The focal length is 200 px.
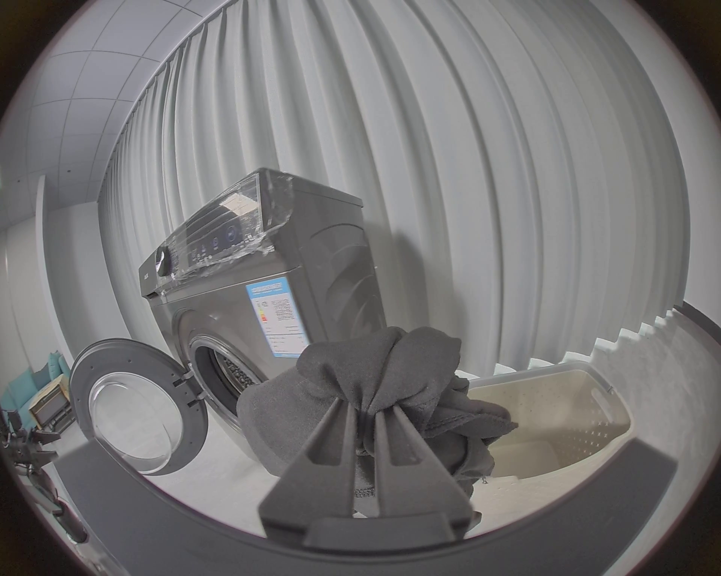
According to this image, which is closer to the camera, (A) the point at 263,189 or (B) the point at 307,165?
(A) the point at 263,189

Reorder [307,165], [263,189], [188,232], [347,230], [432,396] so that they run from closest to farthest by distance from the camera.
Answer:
[432,396] → [263,189] → [188,232] → [347,230] → [307,165]

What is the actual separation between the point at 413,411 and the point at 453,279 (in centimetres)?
77.1

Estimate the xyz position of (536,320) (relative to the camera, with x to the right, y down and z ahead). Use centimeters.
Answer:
(71.8, 13.6, 62.6)

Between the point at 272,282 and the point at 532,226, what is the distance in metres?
0.804

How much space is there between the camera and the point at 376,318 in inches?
20.72

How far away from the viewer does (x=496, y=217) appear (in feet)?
1.908

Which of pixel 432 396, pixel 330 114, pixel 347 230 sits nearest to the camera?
pixel 432 396

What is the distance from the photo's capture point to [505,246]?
0.631 metres

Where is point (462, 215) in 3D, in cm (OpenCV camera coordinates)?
(36.9, -26.2, 63.9)

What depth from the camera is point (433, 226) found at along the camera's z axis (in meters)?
0.664

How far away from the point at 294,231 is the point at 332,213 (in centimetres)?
14.0

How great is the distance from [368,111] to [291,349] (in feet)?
2.780

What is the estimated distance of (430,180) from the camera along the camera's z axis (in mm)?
631

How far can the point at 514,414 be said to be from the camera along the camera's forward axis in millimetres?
397

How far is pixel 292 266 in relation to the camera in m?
0.219

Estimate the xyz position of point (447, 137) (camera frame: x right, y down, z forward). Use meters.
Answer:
(0.306, -0.538, 0.555)

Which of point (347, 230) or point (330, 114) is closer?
point (347, 230)

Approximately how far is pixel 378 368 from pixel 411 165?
696mm

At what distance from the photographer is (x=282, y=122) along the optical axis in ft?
2.014

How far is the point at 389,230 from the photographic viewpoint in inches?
29.30
